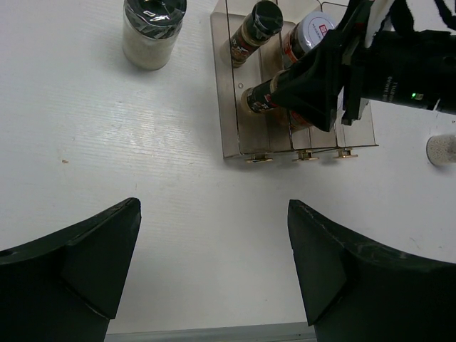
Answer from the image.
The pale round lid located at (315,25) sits 326 millimetres from the gripper's fingertips.
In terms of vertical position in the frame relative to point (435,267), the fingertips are further up.
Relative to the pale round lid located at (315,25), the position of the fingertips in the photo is lower.
